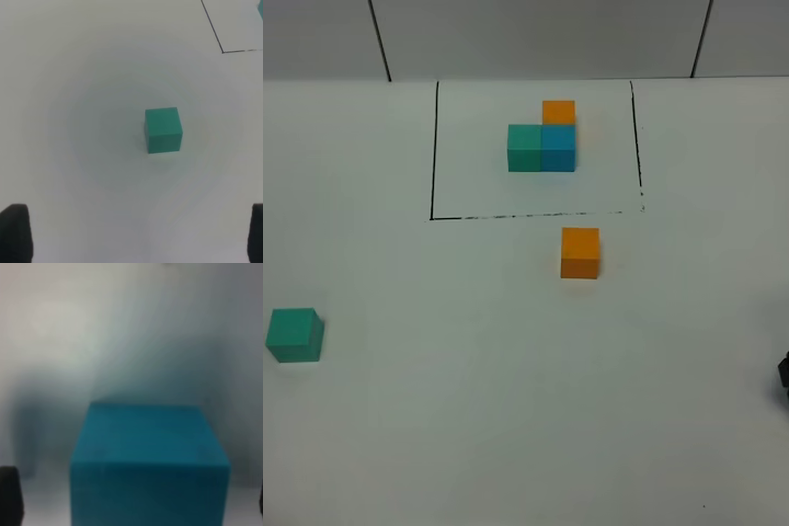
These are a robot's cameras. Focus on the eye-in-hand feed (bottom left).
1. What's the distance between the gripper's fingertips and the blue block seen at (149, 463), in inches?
Roughly 1.1 inches.
